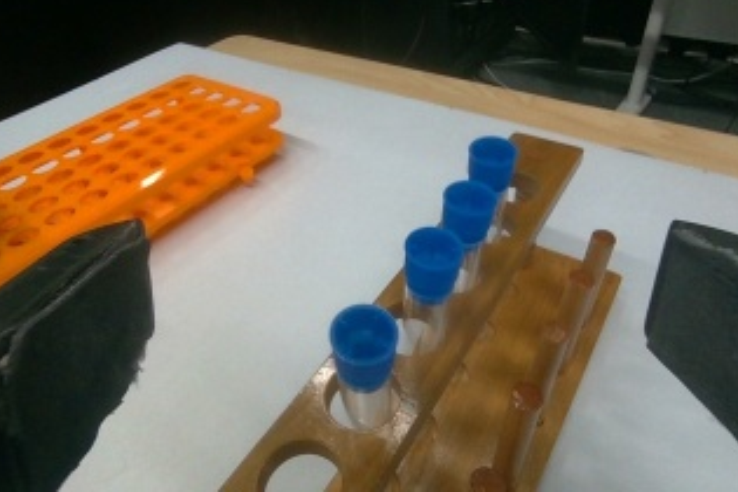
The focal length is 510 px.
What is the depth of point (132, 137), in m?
0.376
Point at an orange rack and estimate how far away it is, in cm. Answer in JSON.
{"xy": [137, 165], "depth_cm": 34.2}
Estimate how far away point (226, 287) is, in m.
0.312
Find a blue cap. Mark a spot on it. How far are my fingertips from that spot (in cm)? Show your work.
Where the fingertips would meet: pixel (386, 239), depth ≈ 11.2 cm
Blue cap: pixel (361, 329), depth ≈ 12.5 cm
Forward = object depth − fingertip depth = 12.5 − 11.2 = 1.3 cm
Right of the fingertips ≈ -0.5 cm
Down from the fingertips ≈ 2.3 cm
Total distance = √(forward² + right² + down²) = √(1.3² + (-0.5)² + 2.3²) = 2.7 cm
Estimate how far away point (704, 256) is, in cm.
7.6
